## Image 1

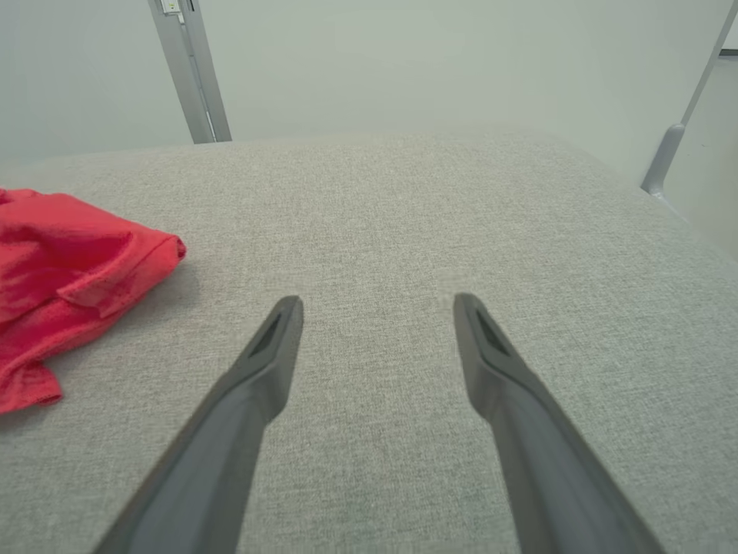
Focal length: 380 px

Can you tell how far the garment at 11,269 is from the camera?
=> 16.5 centimetres
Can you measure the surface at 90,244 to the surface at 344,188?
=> 18.8 centimetres
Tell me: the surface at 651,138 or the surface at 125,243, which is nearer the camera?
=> the surface at 125,243
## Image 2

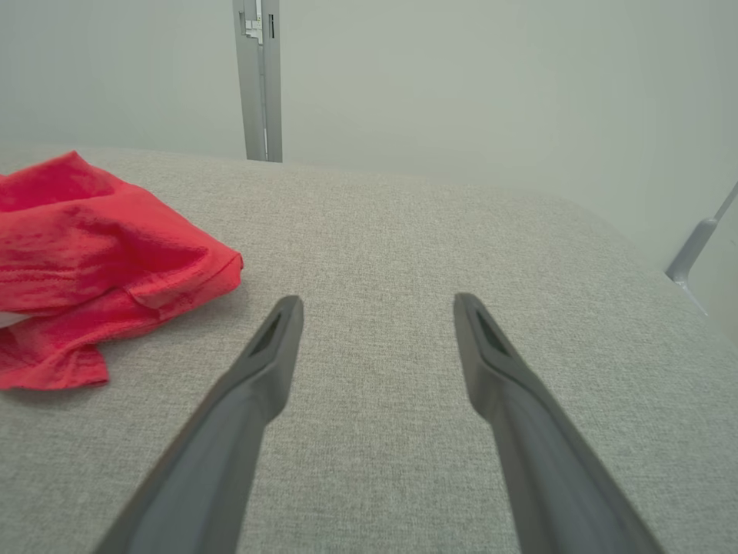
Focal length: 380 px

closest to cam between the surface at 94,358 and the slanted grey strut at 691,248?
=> the surface at 94,358
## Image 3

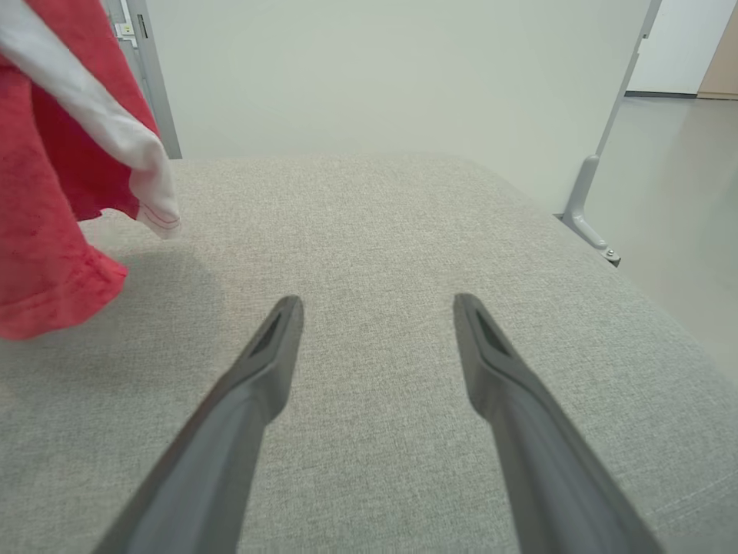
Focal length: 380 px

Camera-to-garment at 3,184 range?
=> 16.0 centimetres
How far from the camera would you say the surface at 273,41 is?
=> 64.8 centimetres
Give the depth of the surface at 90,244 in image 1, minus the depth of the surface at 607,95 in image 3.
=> -70.1 centimetres
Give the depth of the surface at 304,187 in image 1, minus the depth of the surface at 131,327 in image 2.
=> 11.8 centimetres
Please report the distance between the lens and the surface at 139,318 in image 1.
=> 20.9 centimetres
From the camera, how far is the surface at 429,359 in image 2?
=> 22.6 centimetres
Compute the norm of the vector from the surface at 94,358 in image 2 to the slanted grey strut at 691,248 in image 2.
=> 117.1 centimetres
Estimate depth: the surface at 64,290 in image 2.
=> 18.0 centimetres
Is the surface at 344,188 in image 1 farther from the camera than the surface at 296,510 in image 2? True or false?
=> true
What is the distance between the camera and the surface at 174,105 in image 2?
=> 66.6 centimetres
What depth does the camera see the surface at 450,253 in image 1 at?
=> 25.5 centimetres
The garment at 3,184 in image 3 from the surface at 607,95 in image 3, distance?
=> 108.7 centimetres
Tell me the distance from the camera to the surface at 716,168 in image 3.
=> 246.9 centimetres
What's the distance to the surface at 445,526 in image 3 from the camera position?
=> 16.2 centimetres
